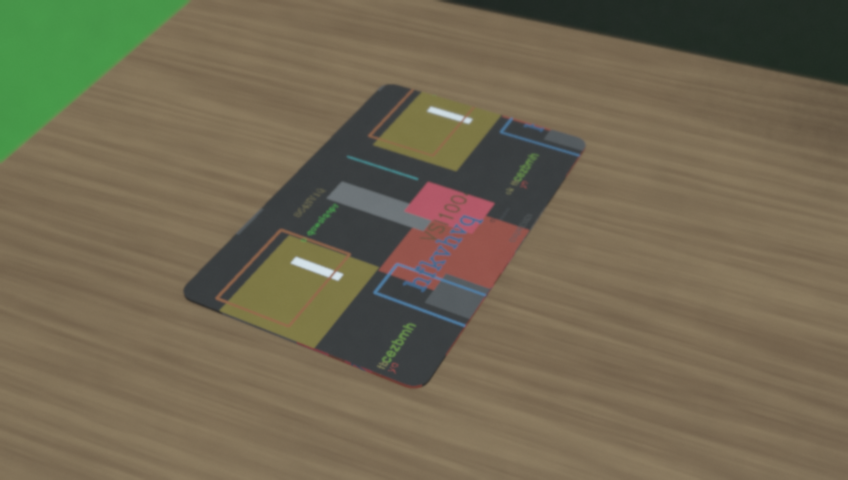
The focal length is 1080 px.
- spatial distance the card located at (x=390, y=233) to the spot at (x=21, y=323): 3 in
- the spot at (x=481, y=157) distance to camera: 10 in
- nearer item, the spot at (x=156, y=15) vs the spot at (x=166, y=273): the spot at (x=166, y=273)
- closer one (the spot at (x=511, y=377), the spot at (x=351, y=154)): the spot at (x=511, y=377)
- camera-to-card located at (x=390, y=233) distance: 9 in
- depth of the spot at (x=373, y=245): 9 in
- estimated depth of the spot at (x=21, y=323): 8 in
